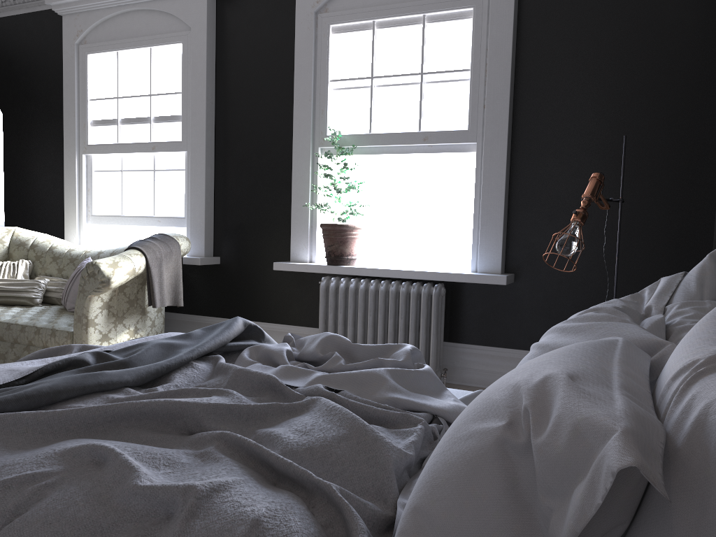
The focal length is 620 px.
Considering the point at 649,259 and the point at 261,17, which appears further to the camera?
the point at 261,17

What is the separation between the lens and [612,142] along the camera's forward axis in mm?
4428

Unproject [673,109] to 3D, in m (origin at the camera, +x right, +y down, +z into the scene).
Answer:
(2.17, -1.18, 4.25)

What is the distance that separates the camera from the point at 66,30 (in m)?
6.37

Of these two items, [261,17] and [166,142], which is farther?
[166,142]

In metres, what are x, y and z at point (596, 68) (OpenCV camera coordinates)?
(1.70, -1.52, 4.44)

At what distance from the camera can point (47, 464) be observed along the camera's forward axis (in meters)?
1.37

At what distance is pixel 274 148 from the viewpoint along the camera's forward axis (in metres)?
5.59

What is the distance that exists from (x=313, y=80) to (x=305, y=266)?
5.17ft

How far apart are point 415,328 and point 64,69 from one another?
15.2ft

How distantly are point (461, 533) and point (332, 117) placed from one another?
4607mm

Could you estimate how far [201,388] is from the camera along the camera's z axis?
1912mm

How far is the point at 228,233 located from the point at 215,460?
15.1ft

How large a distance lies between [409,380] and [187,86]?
15.5 ft

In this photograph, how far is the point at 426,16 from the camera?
15.9ft

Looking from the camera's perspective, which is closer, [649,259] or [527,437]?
[527,437]

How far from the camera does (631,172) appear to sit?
4.39 metres

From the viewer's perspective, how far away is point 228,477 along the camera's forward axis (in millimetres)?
1302

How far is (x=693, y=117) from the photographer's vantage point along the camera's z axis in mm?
4205

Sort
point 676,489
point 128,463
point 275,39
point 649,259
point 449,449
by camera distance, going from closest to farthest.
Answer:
point 676,489, point 449,449, point 128,463, point 649,259, point 275,39

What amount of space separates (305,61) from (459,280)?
7.53 feet

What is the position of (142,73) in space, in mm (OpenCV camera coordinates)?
(-2102, -2025, 6061)

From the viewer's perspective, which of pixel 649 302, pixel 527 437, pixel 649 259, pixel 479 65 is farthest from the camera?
pixel 479 65
